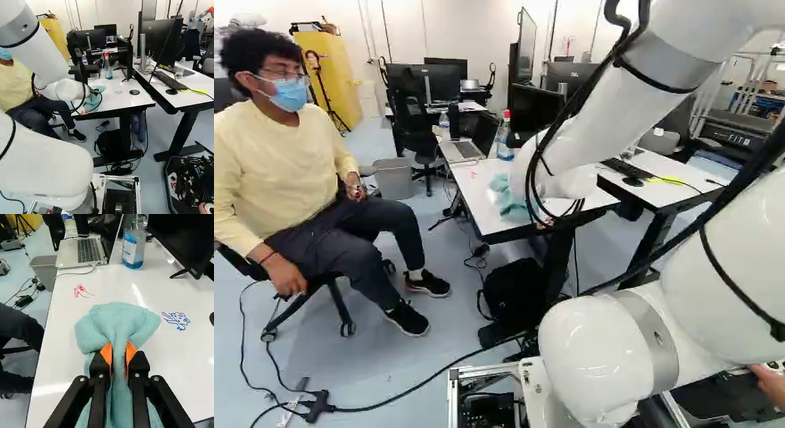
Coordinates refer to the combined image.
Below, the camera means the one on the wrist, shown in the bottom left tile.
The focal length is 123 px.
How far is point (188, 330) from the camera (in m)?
0.330
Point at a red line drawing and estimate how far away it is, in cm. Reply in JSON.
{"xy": [83, 293], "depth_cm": 42.6}
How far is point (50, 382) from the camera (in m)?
0.250
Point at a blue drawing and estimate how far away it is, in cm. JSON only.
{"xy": [176, 319], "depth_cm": 35.2}
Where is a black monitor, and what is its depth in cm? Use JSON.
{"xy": [189, 229], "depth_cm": 40.2}
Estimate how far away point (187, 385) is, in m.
0.247
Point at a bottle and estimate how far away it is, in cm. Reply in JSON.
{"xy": [133, 234], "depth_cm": 43.5}
